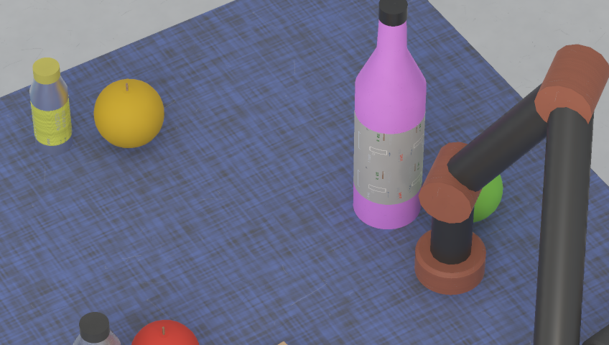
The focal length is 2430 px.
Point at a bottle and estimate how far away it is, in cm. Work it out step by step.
Position in the image: (389, 126)
Endpoints: (355, 113), (424, 115)
Apparent span = √((424 - 355)² + (115 - 113)²) = 69 px
True span ≈ 7.4 cm
Distance = focal length · true span / apparent span = 2430 · 7.4 / 69 = 260.6 cm
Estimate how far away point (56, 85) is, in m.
2.71
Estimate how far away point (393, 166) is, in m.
2.62
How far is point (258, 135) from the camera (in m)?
2.80
